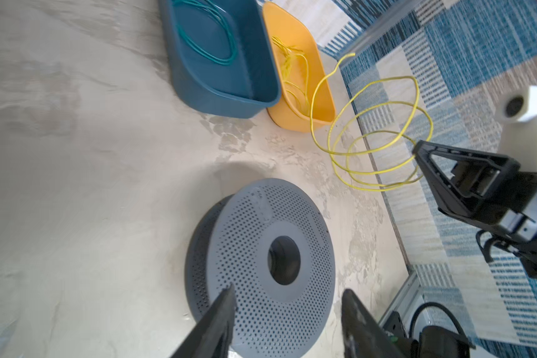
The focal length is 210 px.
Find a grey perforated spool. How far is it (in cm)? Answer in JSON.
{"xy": [282, 312], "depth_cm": 24.0}
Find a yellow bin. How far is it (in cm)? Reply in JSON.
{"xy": [284, 28], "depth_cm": 48.2}
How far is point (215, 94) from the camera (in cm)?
26.7
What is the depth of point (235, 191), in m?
0.32
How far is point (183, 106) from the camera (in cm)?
30.4
